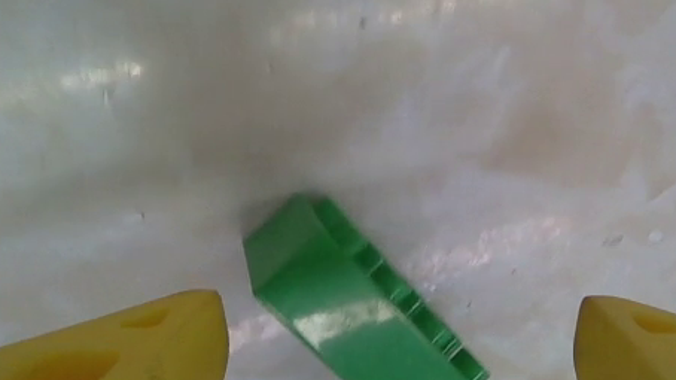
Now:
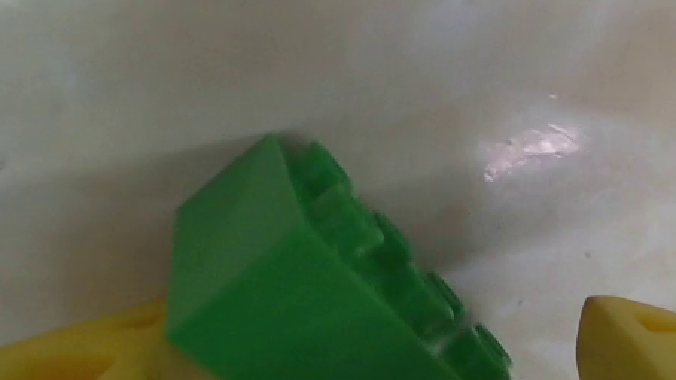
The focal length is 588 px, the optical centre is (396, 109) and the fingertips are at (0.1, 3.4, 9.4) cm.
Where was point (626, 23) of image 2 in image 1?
[519, 114]
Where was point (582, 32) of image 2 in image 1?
[492, 122]
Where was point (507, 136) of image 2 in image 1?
[448, 191]
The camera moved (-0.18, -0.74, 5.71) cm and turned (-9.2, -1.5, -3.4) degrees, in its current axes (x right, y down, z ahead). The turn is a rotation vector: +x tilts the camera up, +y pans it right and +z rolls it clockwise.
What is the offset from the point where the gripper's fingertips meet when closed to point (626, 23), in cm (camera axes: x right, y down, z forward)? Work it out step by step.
In image 1: (519, 114)
Lens distortion: small
Without the rotation = (519, 114) rotated by (9.2, 1.5, 3.4) degrees = (539, 27)
Disparity in x = 539 - 626 = -87 px
Pixels from centre = 539 - 396 = 143 px
Depth = (focal length · move right - pixels from centre · move ahead) / disparity = (588 · (-0.18) - 143 · 5.71) / (-87) = (-105.84 - 816.53) / (-87) = -922.37 / (-87) = 10.6 cm
Right of the camera = (x - centre x) · depth / focal length = (626 - 396) · 10.6 / 588 = 4.1 cm
Down from the camera = (y - centre y) · depth / focal length = (23 - 109) · 10.6 / 588 = -1.6 cm
Offset = (right, down, depth) - fingertips = (4.1, -1.6, 10.6) - (0.1, 3.4, 9.4) = (4.0, -5.0, 1.2) cm
Is that point where the fingertips would close? no
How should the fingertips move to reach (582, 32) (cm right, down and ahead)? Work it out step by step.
In image 1: (492, 122)
Lens distortion: small
Without the rotation = (492, 122) rotated by (9.2, 1.5, 3.4) degrees = (511, 33)
Disparity in x = 511 - 582 = -71 px
Pixels from centre = 511 - 396 = 115 px
Depth = (focal length · move right - pixels from centre · move ahead) / disparity = (588 · (-0.18) - 115 · 5.71) / (-71) = (-105.84 - 656.65) / (-71) = -762.49 / (-71) = 10.7 cm
Right of the camera = (x - centre x) · depth / focal length = (582 - 396) · 10.7 / 588 = 3.4 cm
Down from the camera = (y - centre y) · depth / focal length = (32 - 109) · 10.7 / 588 = -1.4 cm
Offset = (right, down, depth) - fingertips = (3.4, -1.4, 10.7) - (0.1, 3.4, 9.4) = (3.3, -4.8, 1.3) cm
Is that point where the fingertips would close? no
